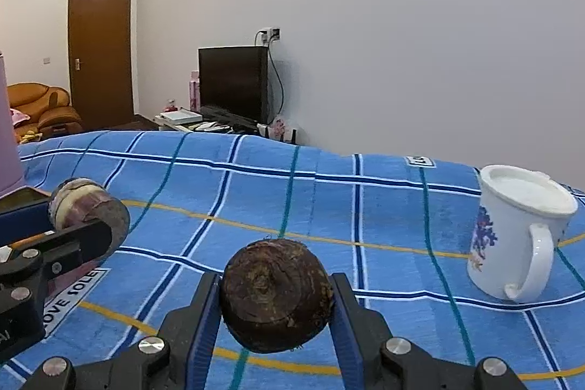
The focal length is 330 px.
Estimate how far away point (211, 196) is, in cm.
37.7
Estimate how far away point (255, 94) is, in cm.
182.1
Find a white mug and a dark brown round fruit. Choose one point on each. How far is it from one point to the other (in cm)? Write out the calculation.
White mug: pixel (519, 234), depth: about 20.4 cm
Dark brown round fruit: pixel (276, 302), depth: about 10.2 cm
Difference in the image plane: about 19.0 cm
Depth difference = 20.4 - 10.2 = 10.2 cm
Total distance = sqrt(difference in the image plane^2 + depth difference^2) = sqrt(19.0^2 + 10.2^2) = 21.6 cm
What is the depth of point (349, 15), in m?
1.336
